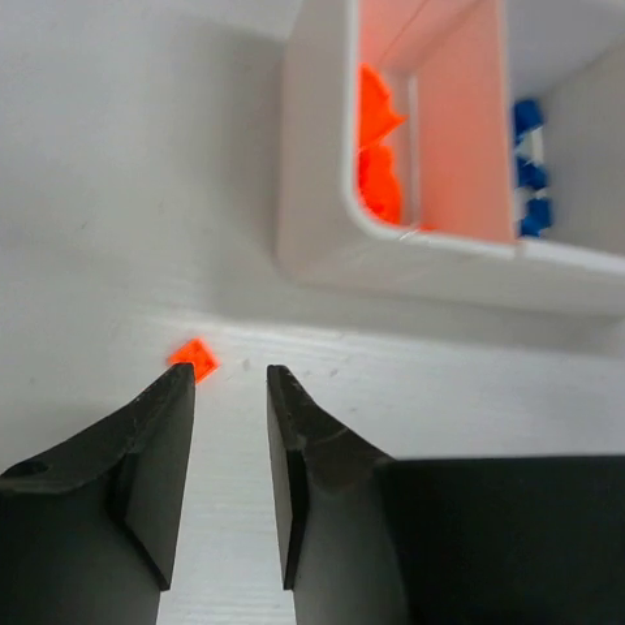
how much further forward from the fingertips to the orange lego at pixel (194, 352)
(in inches)
Answer: 2
Is the orange lego at pixel (194, 352) leftwards compared to the claw? (yes/no)
Answer: yes
